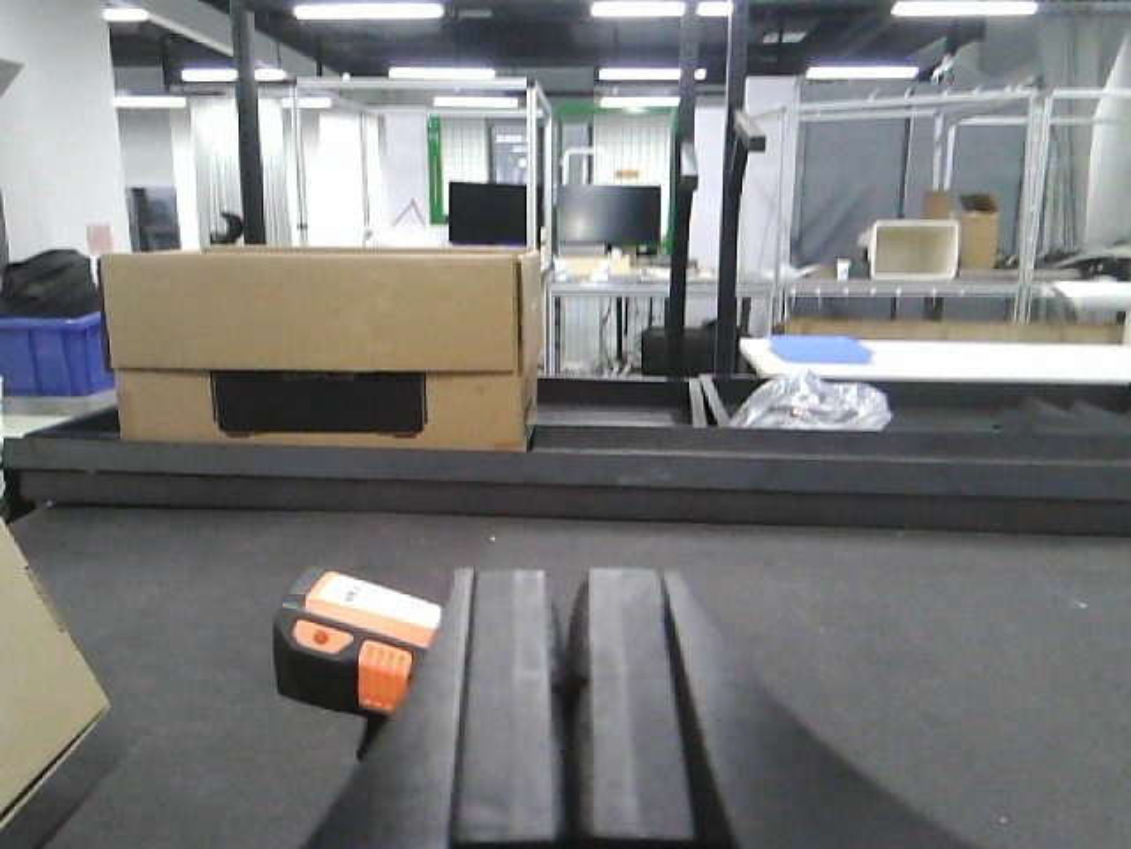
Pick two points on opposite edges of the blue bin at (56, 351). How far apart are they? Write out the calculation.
Actual span ≈ 15.6 cm
Edge pixels: (55, 318), (58, 394)
Apparent span = √((58 - 55)² + (394 - 318)²) = 76 px
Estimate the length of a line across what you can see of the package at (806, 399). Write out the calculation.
Actual span ≈ 27.2 cm
Edge pixels: (748, 399), (886, 401)
Apparent span = √((886 - 748)² + (401 - 399)²) = 138 px
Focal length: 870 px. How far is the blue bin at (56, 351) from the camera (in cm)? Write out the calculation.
Depth = focal length · actual span / apparent span = 870 · 15.6 / 76 = 178.6 cm
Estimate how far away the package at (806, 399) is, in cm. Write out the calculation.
Depth = focal length · actual span / apparent span = 870 · 27.2 / 138 = 171.5 cm
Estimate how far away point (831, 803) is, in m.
0.070
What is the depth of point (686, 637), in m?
0.095
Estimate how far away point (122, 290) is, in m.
1.000
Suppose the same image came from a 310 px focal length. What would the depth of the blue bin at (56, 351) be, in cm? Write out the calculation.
Depth = focal length · actual span / apparent span = 310 · 15.6 / 76 = 63.6 cm
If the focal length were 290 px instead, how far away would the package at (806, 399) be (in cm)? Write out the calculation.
Depth = focal length · actual span / apparent span = 290 · 27.2 / 138 = 57.2 cm
